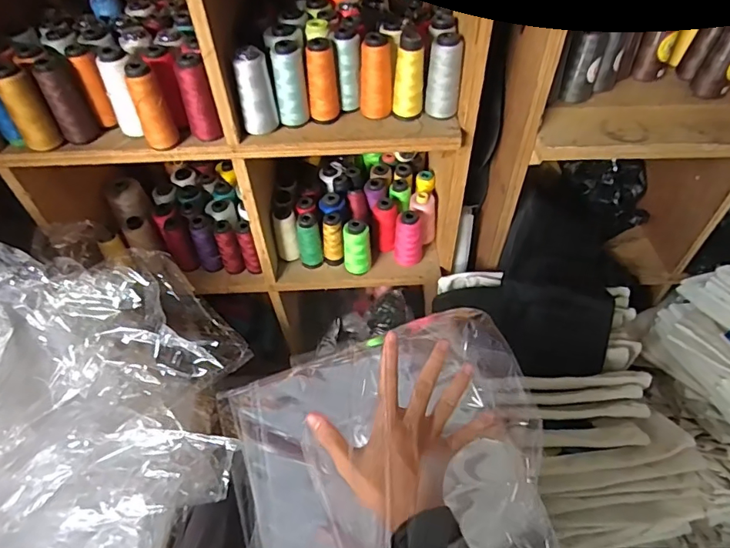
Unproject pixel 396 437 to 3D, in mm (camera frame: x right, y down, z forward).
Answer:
(28, 145, 428)

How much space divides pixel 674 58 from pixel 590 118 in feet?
0.708

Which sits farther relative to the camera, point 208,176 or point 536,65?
point 208,176

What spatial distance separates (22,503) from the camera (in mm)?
563

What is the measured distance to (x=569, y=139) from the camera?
707 millimetres

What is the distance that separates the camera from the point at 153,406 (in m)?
0.641

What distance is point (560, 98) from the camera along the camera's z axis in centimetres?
76.8

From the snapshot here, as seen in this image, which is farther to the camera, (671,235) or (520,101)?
(671,235)

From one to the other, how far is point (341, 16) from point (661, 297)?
0.791 m

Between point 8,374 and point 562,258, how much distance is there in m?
0.856

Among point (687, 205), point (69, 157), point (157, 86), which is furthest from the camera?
point (687, 205)

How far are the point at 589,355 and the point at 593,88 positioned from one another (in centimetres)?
42.7

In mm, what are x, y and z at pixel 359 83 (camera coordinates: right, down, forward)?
(-7, -277, 705)

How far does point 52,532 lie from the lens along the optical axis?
1.874ft

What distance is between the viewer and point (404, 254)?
3.053 ft

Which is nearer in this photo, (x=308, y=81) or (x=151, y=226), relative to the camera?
(x=308, y=81)

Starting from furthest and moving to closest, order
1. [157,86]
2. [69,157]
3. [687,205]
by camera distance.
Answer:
[687,205] → [69,157] → [157,86]

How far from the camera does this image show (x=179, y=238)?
0.870 meters

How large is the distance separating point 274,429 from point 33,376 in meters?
0.348

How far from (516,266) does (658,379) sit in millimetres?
379

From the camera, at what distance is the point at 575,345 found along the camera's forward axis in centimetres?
77.3

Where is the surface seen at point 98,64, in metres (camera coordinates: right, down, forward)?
(-0.344, -0.271, 0.627)

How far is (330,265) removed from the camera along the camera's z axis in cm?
94.6
